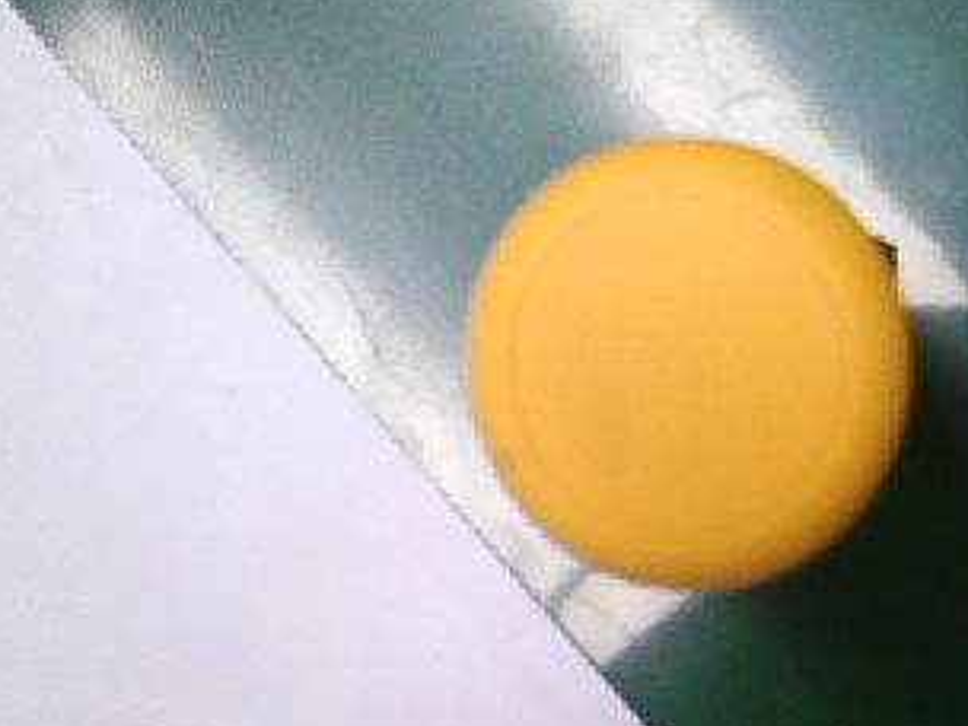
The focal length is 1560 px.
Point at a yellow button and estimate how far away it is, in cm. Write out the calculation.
Position in the image: (689, 345)
Edge pixels: (689, 141), (689, 587)
Size in pixels = 587 - 141 = 446 px
Actual size ≈ 3.4 cm
Depth = focal length * actual size / size in pixels = 1560 * 3.4 / 446 = 11.9 cm
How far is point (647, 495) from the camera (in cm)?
11.7
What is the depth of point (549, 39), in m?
0.21
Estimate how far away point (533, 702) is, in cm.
28.5
